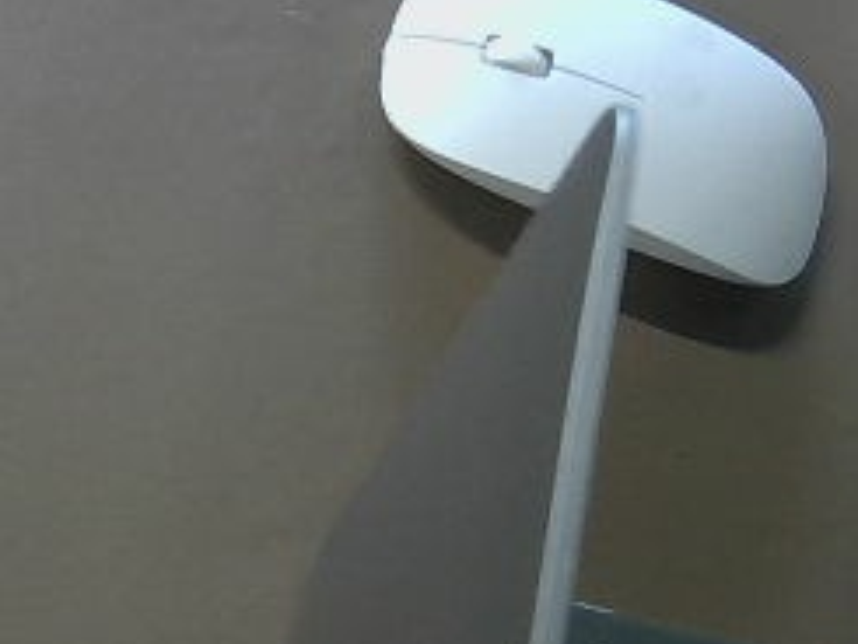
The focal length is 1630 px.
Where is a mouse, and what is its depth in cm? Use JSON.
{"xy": [509, 57], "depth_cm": 35.8}
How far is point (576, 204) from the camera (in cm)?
15.9
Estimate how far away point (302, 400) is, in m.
0.35
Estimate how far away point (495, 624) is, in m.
0.15
